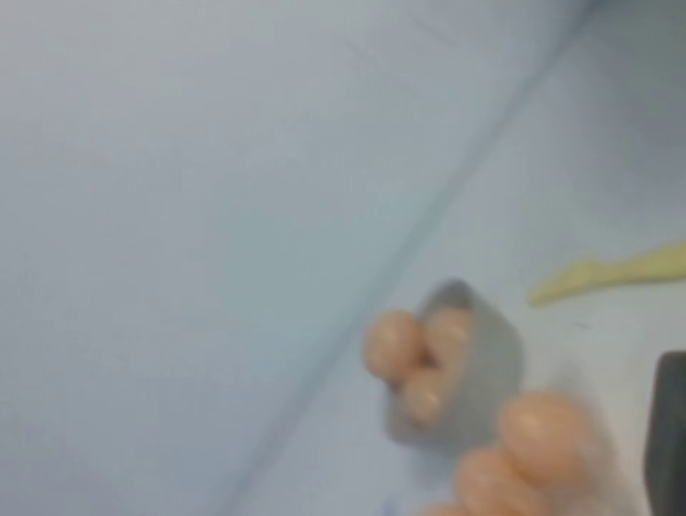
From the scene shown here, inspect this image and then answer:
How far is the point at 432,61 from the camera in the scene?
743 millimetres

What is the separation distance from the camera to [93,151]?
754mm

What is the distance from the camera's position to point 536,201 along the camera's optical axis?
2.047 ft

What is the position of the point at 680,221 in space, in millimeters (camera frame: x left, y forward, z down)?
(-178, 456, -19)

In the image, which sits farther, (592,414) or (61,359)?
(61,359)

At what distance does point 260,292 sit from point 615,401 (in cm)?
45.3

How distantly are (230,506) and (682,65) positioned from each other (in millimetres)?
643

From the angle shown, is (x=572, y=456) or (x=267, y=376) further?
(x=267, y=376)

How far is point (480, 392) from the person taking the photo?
22.08 inches

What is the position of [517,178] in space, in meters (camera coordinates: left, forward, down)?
(-0.136, 0.672, -0.062)

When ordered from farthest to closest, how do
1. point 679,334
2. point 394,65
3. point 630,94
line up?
point 394,65, point 630,94, point 679,334

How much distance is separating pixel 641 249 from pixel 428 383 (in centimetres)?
16.8

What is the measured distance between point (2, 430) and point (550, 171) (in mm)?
580

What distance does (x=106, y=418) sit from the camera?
2.855 feet

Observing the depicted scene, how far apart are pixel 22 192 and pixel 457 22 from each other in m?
0.397

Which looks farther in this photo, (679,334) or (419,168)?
(419,168)

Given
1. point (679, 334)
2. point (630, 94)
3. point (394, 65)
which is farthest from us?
point (394, 65)

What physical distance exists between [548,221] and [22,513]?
628 millimetres

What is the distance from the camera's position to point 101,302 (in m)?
0.817

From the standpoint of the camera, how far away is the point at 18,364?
83.4 centimetres

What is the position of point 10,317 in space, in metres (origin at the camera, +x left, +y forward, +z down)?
(0.301, 0.812, 0.054)

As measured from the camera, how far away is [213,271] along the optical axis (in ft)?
2.685

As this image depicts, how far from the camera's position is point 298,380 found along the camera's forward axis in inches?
34.11
